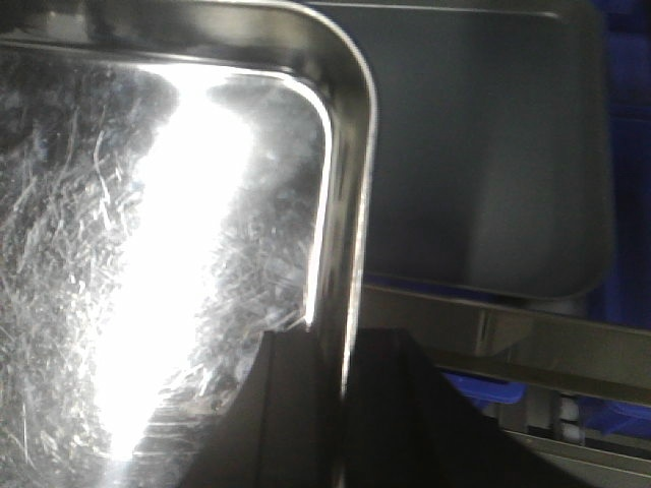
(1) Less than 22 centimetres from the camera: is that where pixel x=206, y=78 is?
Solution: yes
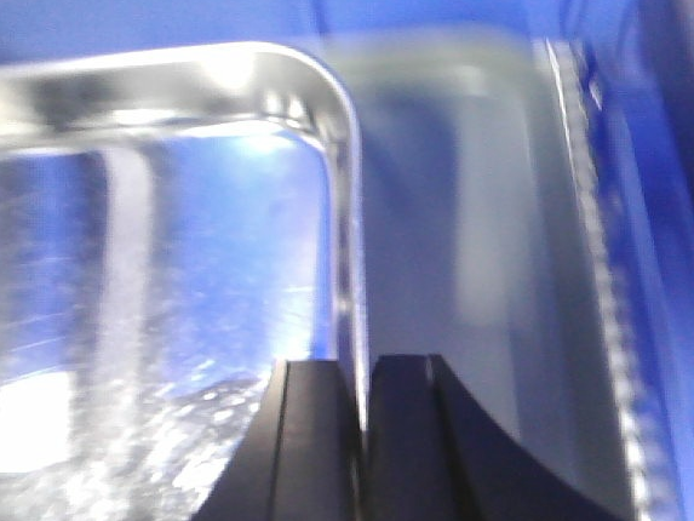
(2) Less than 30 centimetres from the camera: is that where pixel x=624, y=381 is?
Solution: yes
